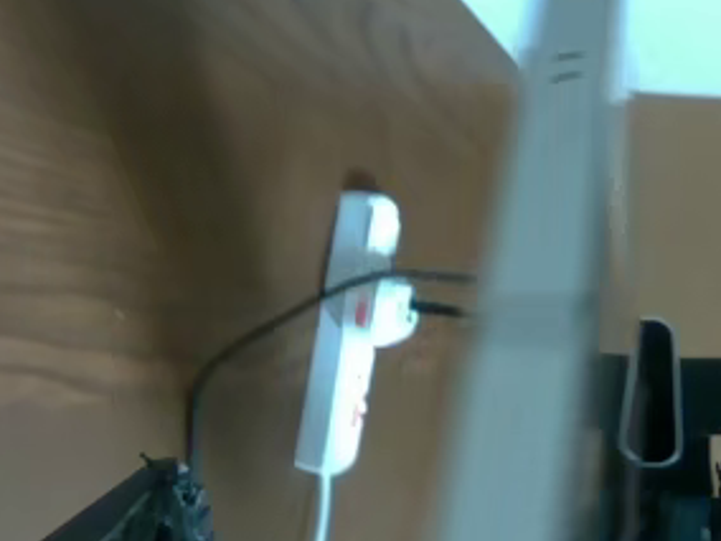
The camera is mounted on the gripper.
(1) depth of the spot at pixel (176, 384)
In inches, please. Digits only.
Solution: 18.8
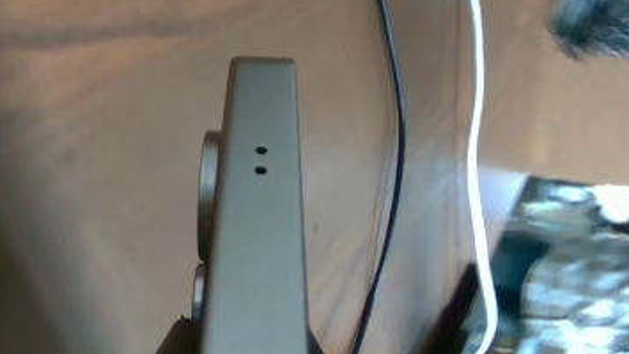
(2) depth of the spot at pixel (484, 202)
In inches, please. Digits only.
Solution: 27.1
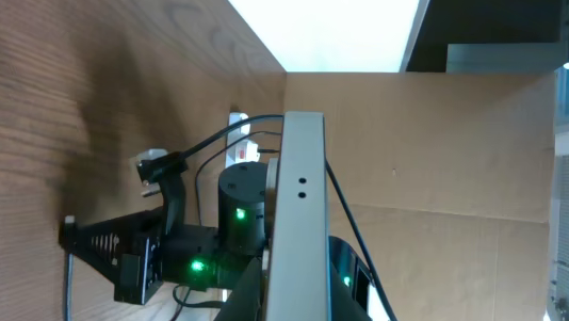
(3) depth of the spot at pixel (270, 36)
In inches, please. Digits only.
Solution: 33.5
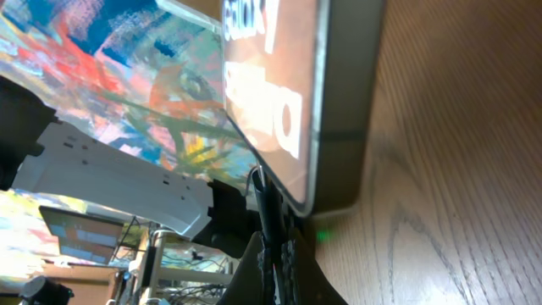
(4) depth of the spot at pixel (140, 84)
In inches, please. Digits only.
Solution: 36.6
